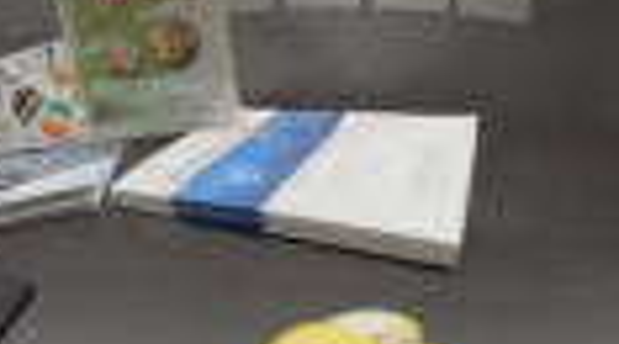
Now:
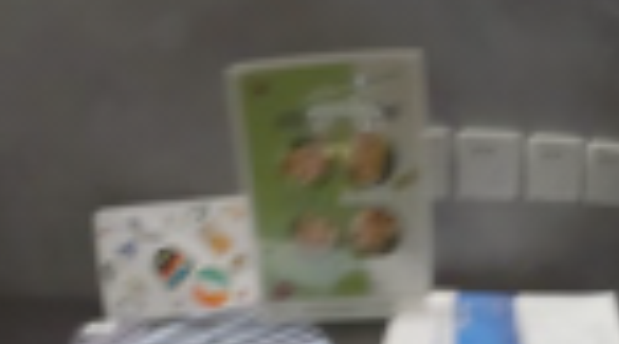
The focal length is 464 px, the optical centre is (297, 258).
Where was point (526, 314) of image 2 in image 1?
[345, 130]
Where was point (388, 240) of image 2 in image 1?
[186, 52]
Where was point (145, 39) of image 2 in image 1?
out of view
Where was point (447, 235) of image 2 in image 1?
[279, 51]
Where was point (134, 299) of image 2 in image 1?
out of view
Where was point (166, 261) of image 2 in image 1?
[22, 101]
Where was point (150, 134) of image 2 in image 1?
out of view
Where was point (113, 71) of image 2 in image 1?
out of view
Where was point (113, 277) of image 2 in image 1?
out of view
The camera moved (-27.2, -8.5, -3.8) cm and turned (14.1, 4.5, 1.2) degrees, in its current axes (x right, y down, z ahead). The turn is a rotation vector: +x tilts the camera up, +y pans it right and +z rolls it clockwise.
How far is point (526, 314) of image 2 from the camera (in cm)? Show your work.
Same point in image 1: (345, 130)
Lens distortion: too large to triangulate
Depth by eye ≈ 52.0 cm
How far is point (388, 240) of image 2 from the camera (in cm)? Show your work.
Same point in image 1: (186, 52)
Lens distortion: too large to triangulate
Depth by eye ≈ 53.7 cm
